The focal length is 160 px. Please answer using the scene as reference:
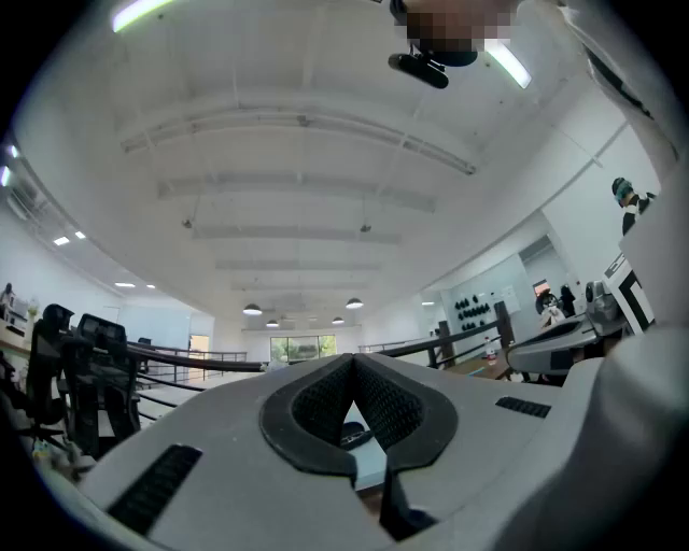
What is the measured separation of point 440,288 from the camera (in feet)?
15.298

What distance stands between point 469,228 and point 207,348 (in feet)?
25.398

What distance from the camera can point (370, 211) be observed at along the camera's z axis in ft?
10.694

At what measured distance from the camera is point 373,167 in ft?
7.636

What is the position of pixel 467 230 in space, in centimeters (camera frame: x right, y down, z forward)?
(214.0, -76.1, 248.3)

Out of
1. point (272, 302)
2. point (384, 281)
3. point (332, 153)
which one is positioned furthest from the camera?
point (272, 302)

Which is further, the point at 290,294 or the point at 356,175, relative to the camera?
the point at 290,294

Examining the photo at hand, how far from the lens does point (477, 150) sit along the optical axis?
1.730 metres

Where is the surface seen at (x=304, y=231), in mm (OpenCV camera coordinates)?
(-1011, -951, 3597)

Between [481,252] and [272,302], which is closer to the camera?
[481,252]

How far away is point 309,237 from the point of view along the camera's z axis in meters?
3.752

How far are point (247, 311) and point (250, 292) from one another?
5.659 feet

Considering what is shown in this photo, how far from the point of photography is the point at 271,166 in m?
2.083

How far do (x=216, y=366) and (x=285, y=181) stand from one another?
2658mm

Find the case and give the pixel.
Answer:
[350, 436]

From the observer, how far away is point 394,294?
4976 millimetres

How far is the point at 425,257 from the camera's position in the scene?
3.610 metres

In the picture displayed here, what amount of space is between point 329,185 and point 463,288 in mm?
4745
